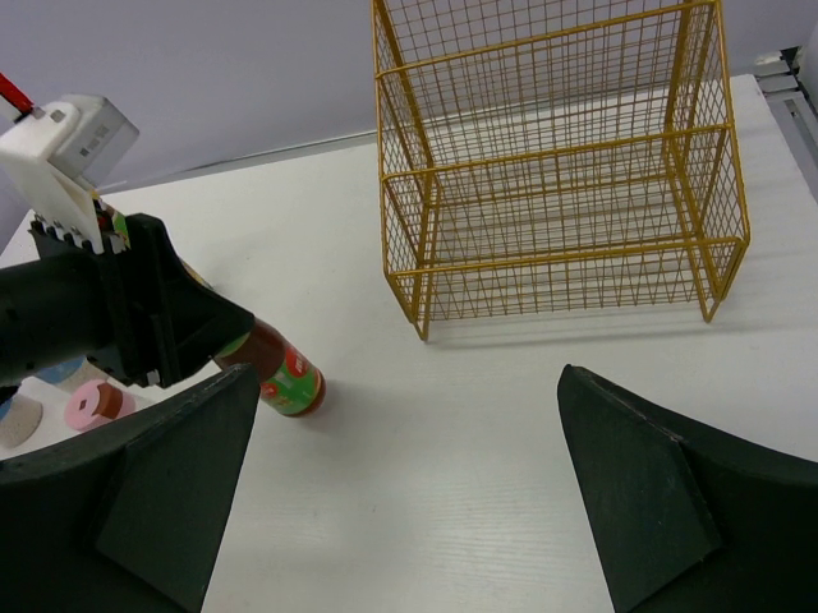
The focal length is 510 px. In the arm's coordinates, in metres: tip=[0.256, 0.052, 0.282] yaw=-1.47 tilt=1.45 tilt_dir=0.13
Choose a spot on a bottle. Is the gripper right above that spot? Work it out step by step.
Bottle: pixel (294, 386)
Where the gripper would land: (516, 534)
Gap right in the picture ≈ -0.162 m
Gap up in the picture ≈ 0.111 m
Picture right, in the arm's axes = (cos(yaw), sin(yaw)) = (cos(-1.47), sin(-1.47)) = (0.101, -0.995)
Picture up, in the arm's axes = (-sin(yaw), cos(yaw)) = (0.995, 0.101)
Move = gap right × picture right + gap up × picture up = -0.162 × (0.101, -0.995) + 0.111 × (0.995, 0.101) = (0.094, 0.172) m
Goal = tip + move = (0.256, 0.052) + (0.094, 0.172) = (0.350, 0.224) m
Distance to move = √(0.094² + 0.172²) = 0.196 m
Lined up (within 0.02 m)? 0.196 ≥ 0.02, so no
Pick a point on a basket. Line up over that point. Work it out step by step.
Basket: pixel (557, 150)
Where the gripper would land: (516, 534)
Gap right in the picture ≈ 0.077 m
Gap up in the picture ≈ 0.245 m
Picture right, in the arm's axes = (cos(yaw), sin(yaw)) = (cos(-1.47), sin(-1.47)) = (0.101, -0.995)
Picture up, in the arm's axes = (-sin(yaw), cos(yaw)) = (0.995, 0.101)
Move = gap right × picture right + gap up × picture up = 0.077 × (0.101, -0.995) + 0.245 × (0.995, 0.101) = (0.252, -0.052) m
Goal = tip + move = (0.256, 0.052) + (0.252, -0.052) = (0.508, 0.000) m
Distance to move = √(0.252² + (-0.052)²) = 0.257 m
Already lined up (within 0.02 m)? 0.257 ≥ 0.02, so no
